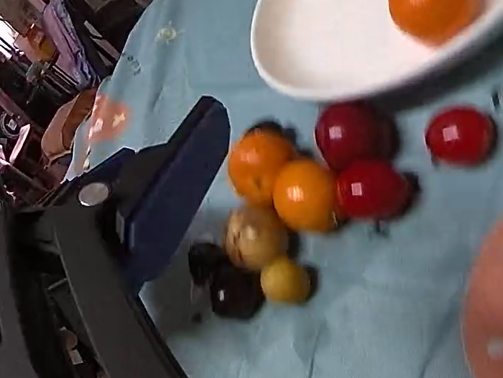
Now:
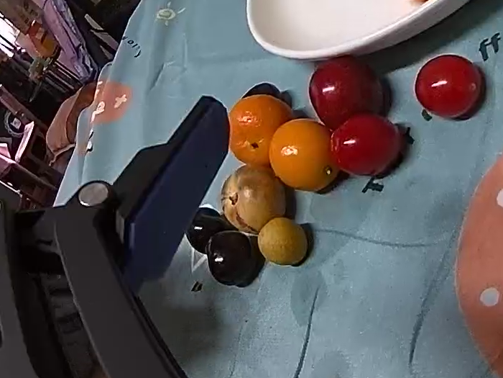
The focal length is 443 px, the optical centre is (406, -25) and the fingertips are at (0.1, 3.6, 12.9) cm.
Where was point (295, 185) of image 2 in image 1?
[299, 227]
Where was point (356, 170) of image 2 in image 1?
[362, 215]
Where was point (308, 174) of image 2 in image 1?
[313, 217]
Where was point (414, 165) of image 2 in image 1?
[422, 214]
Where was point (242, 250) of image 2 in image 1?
[244, 286]
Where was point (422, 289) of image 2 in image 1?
[428, 337]
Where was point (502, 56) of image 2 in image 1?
out of view
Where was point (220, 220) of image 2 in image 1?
[222, 255]
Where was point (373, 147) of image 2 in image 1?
[380, 194]
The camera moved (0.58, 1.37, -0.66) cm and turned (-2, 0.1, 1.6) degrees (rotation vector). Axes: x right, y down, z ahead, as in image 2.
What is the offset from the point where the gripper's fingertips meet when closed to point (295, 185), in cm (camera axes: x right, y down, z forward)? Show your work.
In image 1: (299, 227)
Lens distortion: too large to triangulate
Depth ≈ 20.0 cm
Right of the camera ≈ -5.6 cm
Down from the camera ≈ 10.5 cm
From the fingertips = (right, down, depth) - fingertips = (-5.6, 10.5, 20.0) - (0.1, 3.6, 12.9) = (-5.7, 6.9, 7.1) cm
Between the fingers? no
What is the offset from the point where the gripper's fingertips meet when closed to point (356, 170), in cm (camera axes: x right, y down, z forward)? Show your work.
In image 1: (362, 215)
Lens distortion: too large to triangulate
Depth ≈ 18.8 cm
Right of the camera ≈ -2.3 cm
Down from the camera ≈ 8.9 cm
From the fingertips = (right, down, depth) - fingertips = (-2.3, 8.9, 18.8) - (0.1, 3.6, 12.9) = (-2.4, 5.3, 5.9) cm
Between the fingers? no
